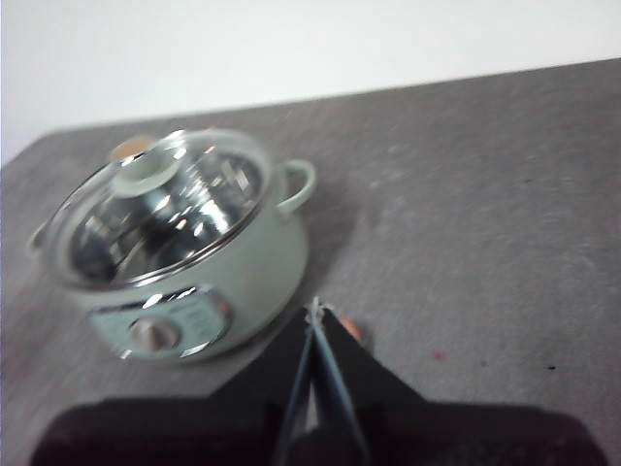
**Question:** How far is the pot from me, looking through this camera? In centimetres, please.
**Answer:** 35.7 cm

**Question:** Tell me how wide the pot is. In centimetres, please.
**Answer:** 22.5 cm

